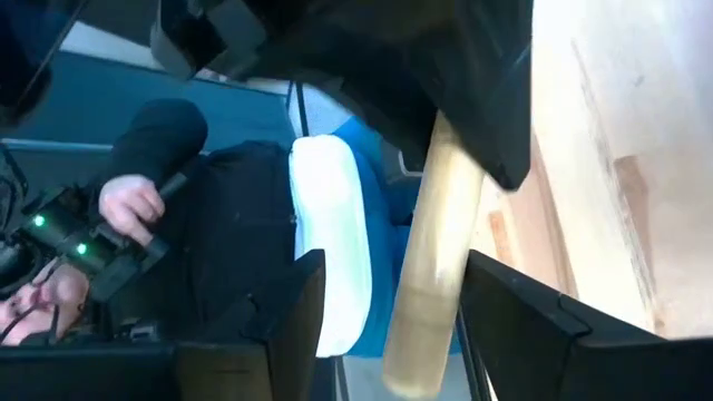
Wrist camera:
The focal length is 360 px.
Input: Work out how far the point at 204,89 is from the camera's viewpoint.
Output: 2.008m
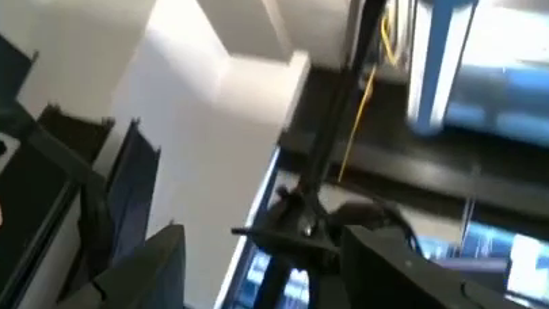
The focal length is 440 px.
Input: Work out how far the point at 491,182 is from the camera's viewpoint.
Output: 3.514m
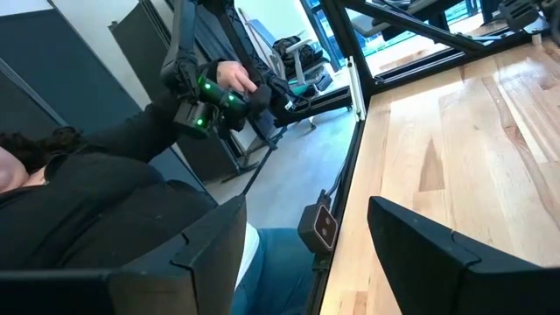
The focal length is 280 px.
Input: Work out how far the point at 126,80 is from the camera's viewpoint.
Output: 2.762m
